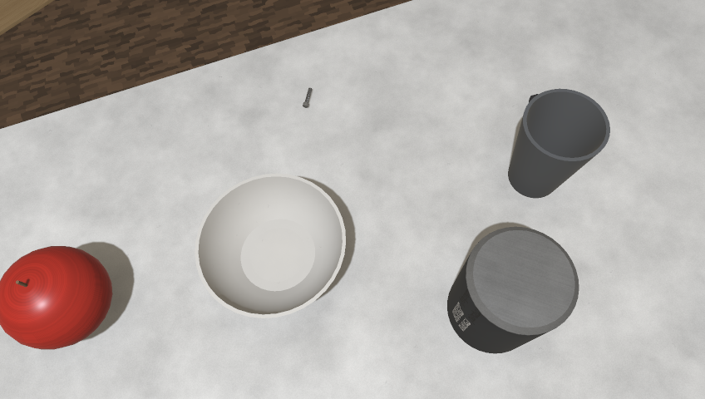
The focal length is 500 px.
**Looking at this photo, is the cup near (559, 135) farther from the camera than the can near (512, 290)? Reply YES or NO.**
YES

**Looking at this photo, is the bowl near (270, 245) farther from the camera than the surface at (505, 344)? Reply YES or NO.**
YES

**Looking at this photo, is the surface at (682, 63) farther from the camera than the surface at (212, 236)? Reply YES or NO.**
YES

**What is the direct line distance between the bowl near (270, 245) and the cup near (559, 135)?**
0.280 metres

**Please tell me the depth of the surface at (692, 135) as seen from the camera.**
0.489 metres

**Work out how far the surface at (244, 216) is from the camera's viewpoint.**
0.462 metres

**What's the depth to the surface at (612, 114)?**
0.503 metres

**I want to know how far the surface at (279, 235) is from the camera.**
0.464 metres

